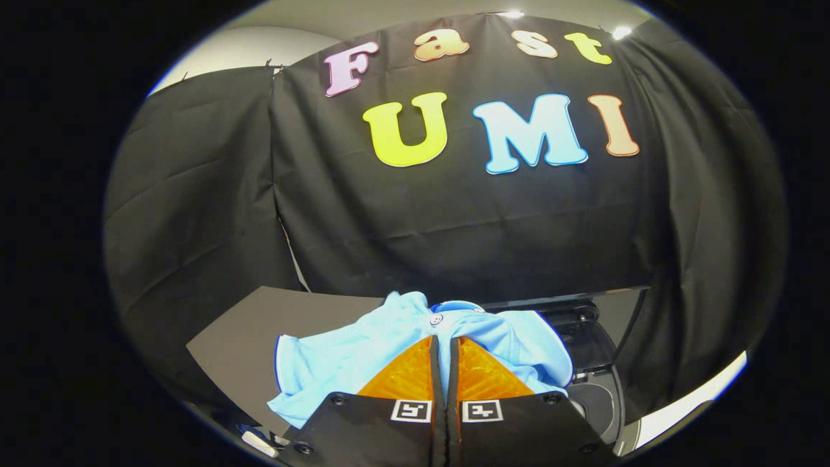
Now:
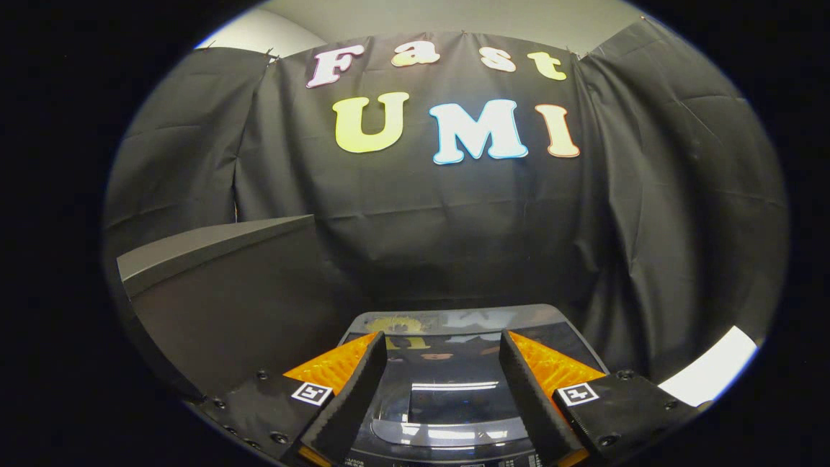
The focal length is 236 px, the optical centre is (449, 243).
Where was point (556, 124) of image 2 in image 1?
[612, 117]
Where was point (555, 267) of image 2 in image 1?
[613, 274]
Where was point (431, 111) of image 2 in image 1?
[475, 112]
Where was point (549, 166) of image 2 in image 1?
[608, 168]
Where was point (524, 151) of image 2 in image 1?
[583, 156]
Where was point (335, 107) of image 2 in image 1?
[365, 116]
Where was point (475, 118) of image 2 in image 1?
[525, 118]
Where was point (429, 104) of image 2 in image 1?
[471, 104]
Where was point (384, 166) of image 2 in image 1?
[434, 180]
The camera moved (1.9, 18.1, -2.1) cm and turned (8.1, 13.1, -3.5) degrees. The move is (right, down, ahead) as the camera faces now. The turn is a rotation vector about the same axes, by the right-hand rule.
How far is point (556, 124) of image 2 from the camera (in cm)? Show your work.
In image 1: (612, 117)
Lens distortion: too large to triangulate
Estimated depth ≈ 80.2 cm
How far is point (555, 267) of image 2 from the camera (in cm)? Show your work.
In image 1: (613, 274)
Lens distortion: too large to triangulate
Estimated depth ≈ 90.0 cm
